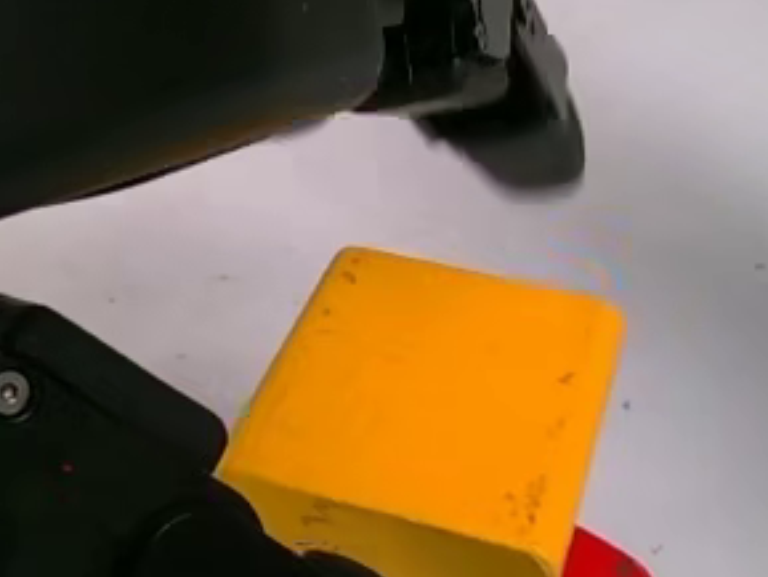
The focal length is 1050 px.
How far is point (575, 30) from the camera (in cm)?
33.1
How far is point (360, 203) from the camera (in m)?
0.29
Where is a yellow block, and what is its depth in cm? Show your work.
Position in the image: (418, 432)
Edges: (251, 408), (577, 497)
Size in pixels = sqrt((577 - 251)^2 + (497 - 408)^2) = 338 px
Real size: about 4.3 cm
Distance from the camera = focal length * real size / size in pixels = 1050 * 4.3 / 338 = 13.4 cm
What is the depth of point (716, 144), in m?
0.30
